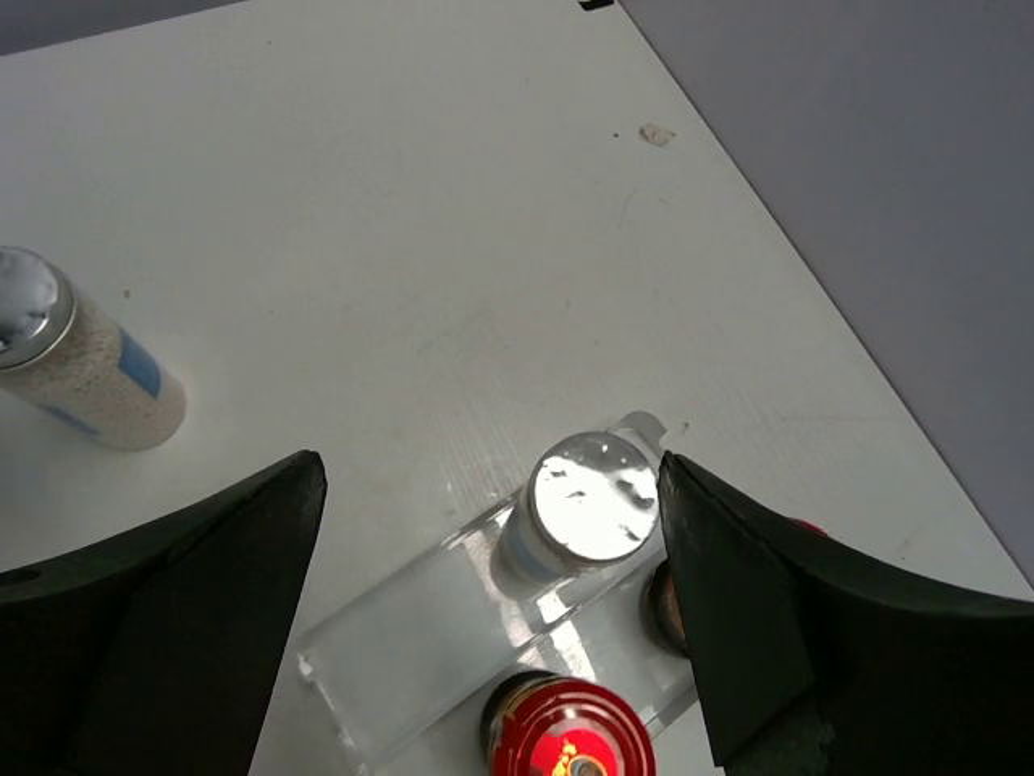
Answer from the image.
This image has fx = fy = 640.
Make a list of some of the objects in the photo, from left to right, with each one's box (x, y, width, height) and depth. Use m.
1. clear plastic tray: [299, 412, 396, 364], 0.377 m
2. red lid jar: [483, 671, 173, 105], 0.251 m
3. silver lid jar: [502, 432, 157, 152], 0.274 m

